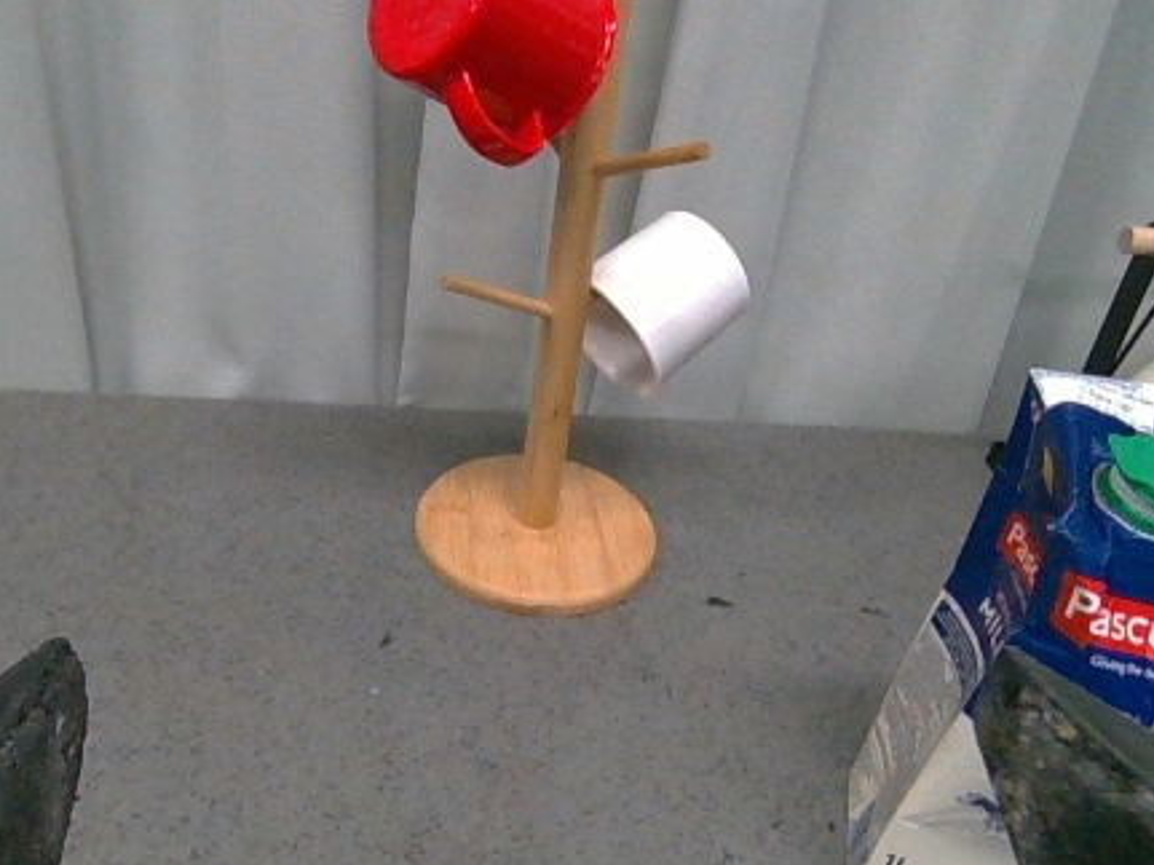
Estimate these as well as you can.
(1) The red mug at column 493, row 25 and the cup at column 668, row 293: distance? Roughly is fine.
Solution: ~17 cm
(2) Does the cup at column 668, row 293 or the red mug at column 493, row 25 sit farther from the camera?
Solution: The cup lies farther out.
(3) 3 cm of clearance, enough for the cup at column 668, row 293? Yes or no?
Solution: no
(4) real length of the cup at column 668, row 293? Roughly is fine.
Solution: About 9 cm.
